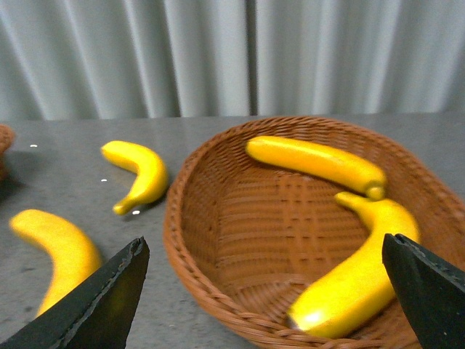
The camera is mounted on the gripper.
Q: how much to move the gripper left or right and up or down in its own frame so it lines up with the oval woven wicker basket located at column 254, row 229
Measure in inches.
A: 0.6 in right, then 5.2 in down.
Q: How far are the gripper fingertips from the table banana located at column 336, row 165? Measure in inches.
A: Roughly 10.7 in.
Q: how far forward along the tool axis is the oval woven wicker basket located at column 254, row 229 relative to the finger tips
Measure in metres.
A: Roughly 0.164 m.
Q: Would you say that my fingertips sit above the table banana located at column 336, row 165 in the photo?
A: No.
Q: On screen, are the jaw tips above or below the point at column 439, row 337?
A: Above.
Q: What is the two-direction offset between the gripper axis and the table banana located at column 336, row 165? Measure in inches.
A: 4.5 in right, then 3.5 in down.
